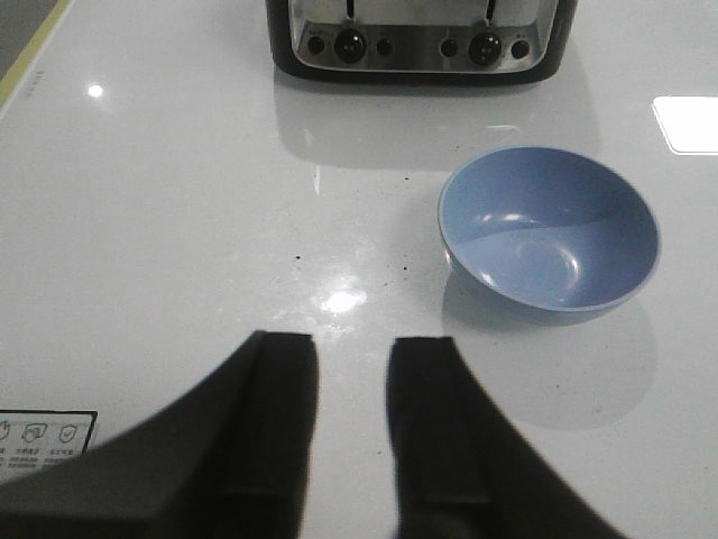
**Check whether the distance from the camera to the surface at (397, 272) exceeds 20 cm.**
yes

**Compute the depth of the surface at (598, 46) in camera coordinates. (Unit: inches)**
Maybe 22 in.

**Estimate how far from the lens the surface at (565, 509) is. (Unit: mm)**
Around 69 mm.

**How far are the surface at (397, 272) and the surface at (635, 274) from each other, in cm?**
Roughly 15 cm in a straight line.

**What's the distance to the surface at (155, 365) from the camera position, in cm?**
Close to 35 cm.

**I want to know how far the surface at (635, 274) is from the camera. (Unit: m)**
Depth: 0.33 m.

